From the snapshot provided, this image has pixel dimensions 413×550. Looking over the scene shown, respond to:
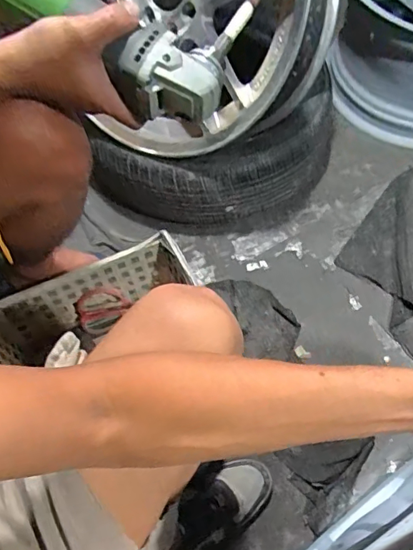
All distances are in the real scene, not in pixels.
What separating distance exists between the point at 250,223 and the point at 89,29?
0.57m

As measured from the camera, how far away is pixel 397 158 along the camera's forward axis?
3.474 ft

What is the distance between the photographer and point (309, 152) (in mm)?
926

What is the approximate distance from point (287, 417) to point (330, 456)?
466mm

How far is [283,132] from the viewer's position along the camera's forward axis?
946 millimetres

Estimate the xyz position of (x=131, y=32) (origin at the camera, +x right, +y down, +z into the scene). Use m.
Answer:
(-0.061, -0.205, 0.479)

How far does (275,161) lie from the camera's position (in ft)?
2.96

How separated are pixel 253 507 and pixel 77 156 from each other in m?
0.51

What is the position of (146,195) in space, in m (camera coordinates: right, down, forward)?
(-0.107, -0.138, 0.961)

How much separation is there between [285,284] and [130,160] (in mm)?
353

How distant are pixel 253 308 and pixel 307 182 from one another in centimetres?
31.0

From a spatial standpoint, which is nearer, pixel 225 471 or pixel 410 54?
pixel 225 471

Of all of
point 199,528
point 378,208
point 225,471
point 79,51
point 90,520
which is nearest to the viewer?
point 90,520

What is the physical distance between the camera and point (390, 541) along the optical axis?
0.908 ft

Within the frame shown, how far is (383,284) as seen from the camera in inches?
34.85

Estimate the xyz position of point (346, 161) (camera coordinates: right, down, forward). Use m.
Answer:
(0.309, -0.235, 1.064)

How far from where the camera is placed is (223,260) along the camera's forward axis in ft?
3.12

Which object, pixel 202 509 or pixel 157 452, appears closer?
pixel 157 452

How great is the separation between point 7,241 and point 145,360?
0.41 m

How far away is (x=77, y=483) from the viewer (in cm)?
36.9

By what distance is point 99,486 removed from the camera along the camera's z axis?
14.98 inches

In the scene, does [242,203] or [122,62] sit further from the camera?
[242,203]

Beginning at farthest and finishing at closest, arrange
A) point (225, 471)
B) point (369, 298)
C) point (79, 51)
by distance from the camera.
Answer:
point (369, 298) → point (225, 471) → point (79, 51)
